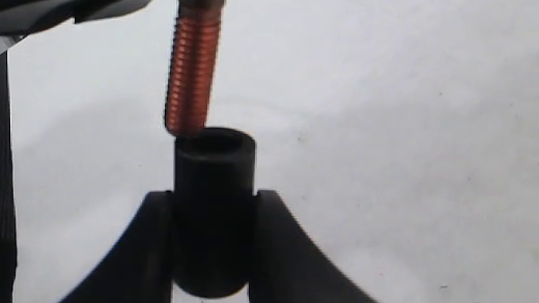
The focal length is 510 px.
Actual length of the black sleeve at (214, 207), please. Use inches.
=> 1.4
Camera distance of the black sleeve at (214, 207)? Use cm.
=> 10.2
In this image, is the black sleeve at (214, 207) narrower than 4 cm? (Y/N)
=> Y
